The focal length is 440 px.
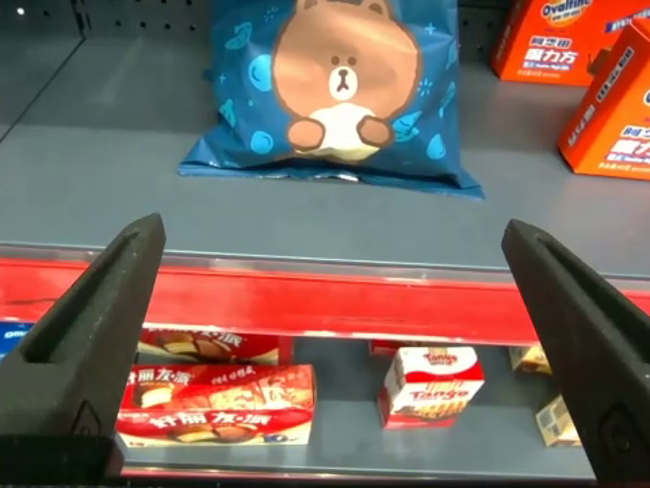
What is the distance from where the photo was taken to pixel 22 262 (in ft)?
0.81

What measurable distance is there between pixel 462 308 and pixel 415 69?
150 mm

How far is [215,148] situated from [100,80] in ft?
0.55

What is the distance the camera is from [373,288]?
26.3cm

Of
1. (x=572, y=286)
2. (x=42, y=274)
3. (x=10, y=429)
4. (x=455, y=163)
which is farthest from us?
(x=455, y=163)

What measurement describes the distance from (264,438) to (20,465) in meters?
0.57

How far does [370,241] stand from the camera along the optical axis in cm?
27.5

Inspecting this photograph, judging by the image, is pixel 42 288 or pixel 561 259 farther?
pixel 42 288

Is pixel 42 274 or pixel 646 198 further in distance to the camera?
pixel 646 198

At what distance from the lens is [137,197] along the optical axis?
287 millimetres

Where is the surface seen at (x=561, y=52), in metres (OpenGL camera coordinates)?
(0.229, 0.186, -0.441)

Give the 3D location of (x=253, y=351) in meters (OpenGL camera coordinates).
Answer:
(-0.095, -0.144, -0.595)

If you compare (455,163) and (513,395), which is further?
(513,395)

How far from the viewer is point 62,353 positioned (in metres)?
0.08

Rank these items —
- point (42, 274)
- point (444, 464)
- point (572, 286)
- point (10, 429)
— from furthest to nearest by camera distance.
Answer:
point (444, 464)
point (42, 274)
point (572, 286)
point (10, 429)

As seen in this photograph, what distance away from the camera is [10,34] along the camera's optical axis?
43.0 cm

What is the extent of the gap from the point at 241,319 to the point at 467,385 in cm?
39.4

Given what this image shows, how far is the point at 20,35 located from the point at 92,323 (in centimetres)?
48.7

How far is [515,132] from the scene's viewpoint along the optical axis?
1.272 ft

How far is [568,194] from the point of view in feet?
1.09

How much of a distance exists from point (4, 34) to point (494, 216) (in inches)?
19.22

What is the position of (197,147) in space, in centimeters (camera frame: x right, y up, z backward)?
(-9.0, 6.8, -31.0)

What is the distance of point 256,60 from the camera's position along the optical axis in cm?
27.2
